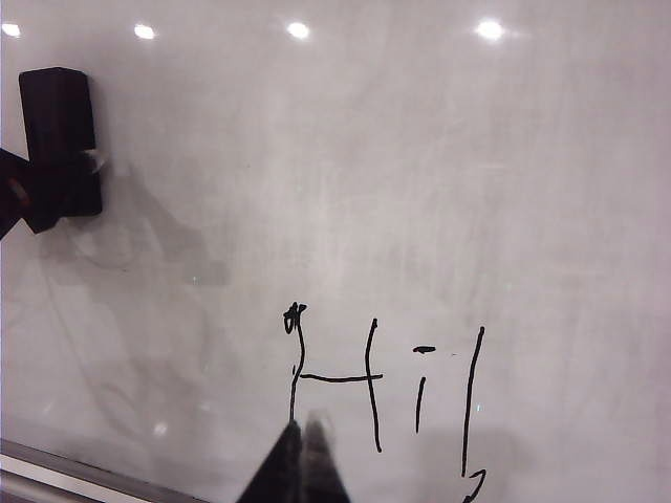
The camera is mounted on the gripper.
**Work out how far point (524, 302) is from the black marker strokes at (371, 389). (in cm) Number only.**
13.7

**How far does the camera sit from the black marker strokes at (371, 389)? (in cm) Number only.**
38.2

**What distance separates the eraser at (59, 136) from the camera? (in cm) Number only.**
38.0

**From this vantage point, how far off is point (312, 278)? (in cm) Number only.**
38.4

